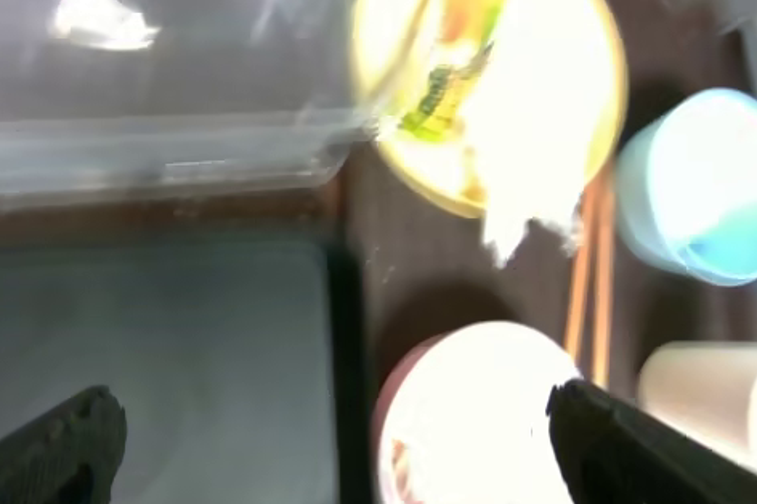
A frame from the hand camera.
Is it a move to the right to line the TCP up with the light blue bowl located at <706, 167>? yes
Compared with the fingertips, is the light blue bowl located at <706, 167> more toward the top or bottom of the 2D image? top
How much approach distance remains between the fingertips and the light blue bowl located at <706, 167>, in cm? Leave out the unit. 27.8
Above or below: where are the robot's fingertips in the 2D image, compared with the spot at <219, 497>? above
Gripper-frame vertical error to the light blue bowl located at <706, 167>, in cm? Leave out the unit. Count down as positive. 5.2
